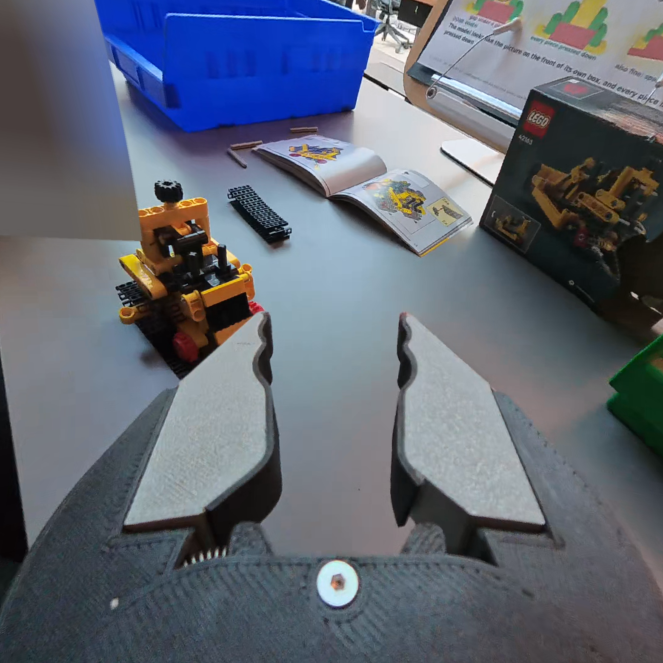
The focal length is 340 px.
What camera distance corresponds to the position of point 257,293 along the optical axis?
253 millimetres

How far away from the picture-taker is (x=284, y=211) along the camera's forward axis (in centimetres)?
33.0

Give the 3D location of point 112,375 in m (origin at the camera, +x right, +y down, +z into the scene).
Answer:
(-0.123, 0.025, 0.194)

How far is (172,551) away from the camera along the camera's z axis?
0.182 feet

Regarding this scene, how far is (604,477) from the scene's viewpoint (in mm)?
189

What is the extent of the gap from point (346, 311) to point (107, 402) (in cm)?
15.7

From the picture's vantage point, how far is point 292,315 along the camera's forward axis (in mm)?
243

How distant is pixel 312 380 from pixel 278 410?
2.8cm

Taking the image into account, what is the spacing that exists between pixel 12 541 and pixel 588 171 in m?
0.524

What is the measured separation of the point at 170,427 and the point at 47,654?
41 mm

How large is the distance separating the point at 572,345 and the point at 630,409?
0.063 m

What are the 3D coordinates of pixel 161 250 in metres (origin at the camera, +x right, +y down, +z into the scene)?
(-0.096, -0.045, 0.197)

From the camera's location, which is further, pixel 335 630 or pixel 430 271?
pixel 430 271

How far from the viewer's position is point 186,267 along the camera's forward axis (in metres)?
0.195

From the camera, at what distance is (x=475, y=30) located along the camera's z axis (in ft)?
1.231

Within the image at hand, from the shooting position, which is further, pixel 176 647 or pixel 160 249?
pixel 160 249

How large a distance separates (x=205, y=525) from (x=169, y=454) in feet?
0.064

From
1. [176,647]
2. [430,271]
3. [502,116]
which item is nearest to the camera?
[176,647]

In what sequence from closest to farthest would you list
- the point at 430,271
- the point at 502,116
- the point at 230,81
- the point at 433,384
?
the point at 433,384 < the point at 430,271 < the point at 502,116 < the point at 230,81

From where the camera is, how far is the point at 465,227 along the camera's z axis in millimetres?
354

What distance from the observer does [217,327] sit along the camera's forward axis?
192mm

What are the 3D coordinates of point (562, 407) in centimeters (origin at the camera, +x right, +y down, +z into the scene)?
(15.1, 5.0, 21.8)
